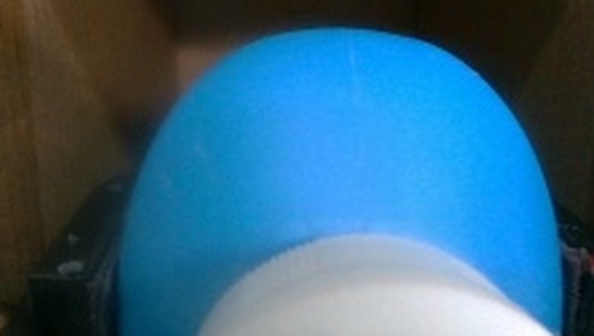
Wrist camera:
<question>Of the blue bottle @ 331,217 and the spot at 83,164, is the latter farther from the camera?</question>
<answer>Yes</answer>
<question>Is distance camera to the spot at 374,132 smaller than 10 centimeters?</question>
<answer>Yes</answer>
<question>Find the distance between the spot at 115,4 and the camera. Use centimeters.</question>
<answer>About 13.2 centimeters</answer>
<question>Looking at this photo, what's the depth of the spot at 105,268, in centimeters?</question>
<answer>About 7.2 centimeters</answer>
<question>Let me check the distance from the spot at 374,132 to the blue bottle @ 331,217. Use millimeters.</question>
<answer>About 12 millimeters</answer>
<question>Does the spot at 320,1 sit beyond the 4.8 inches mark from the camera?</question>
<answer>Yes</answer>
